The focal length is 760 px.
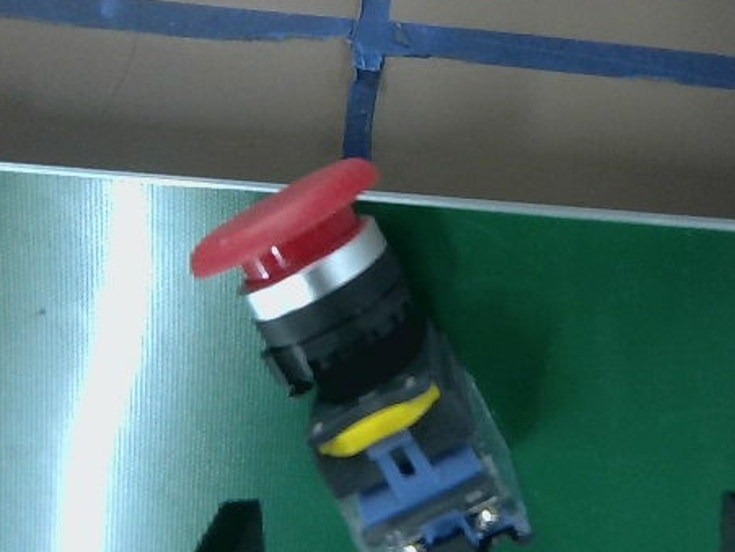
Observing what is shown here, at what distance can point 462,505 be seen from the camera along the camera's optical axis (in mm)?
153

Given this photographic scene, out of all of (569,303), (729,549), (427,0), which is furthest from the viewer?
(427,0)

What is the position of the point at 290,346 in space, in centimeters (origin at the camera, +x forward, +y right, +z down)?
(15.7, -1.5, 1.4)

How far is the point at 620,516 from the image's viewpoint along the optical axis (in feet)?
0.582

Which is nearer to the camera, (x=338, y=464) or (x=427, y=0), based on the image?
(x=338, y=464)

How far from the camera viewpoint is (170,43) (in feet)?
0.763

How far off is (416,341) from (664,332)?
58 millimetres

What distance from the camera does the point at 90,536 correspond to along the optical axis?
0.604 ft

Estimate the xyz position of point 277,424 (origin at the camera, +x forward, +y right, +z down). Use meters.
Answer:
(0.179, -0.020, 0.034)

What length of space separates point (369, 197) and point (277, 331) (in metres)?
0.035

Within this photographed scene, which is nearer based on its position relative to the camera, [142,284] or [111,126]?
[142,284]

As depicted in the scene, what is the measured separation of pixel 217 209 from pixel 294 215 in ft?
0.082

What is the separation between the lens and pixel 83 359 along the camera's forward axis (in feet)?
0.581

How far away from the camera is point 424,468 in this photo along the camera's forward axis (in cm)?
15.3

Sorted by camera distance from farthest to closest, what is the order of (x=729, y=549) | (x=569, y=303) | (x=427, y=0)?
(x=427, y=0), (x=569, y=303), (x=729, y=549)

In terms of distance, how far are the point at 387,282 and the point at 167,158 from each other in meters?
0.111

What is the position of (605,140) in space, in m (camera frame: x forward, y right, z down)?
(0.229, 0.074, -0.042)

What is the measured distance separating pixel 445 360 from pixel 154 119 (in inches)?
5.07

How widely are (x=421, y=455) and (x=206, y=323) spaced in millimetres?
57

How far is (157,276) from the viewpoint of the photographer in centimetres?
17.3

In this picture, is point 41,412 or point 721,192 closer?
point 41,412

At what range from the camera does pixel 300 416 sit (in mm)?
179

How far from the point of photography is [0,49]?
23.6cm
